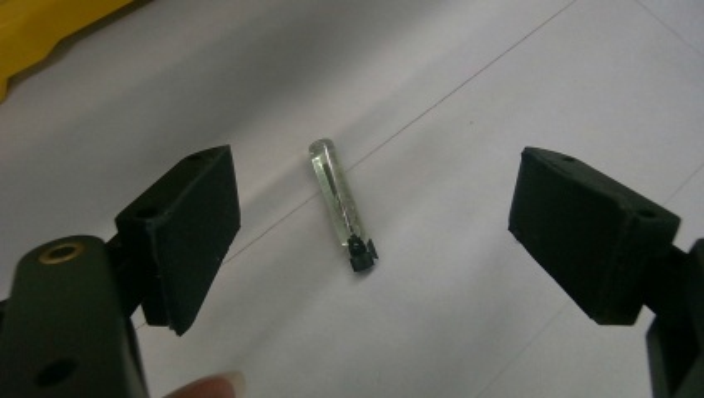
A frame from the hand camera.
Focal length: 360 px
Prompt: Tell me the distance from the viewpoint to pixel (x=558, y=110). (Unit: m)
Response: 0.158 meters

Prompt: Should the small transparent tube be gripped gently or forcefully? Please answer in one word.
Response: Gently

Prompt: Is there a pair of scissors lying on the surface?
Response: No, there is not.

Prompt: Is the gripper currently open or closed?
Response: The gripper is open.

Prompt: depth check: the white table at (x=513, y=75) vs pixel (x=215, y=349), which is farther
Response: the white table at (x=513, y=75)

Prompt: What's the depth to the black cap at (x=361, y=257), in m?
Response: 0.129 meters

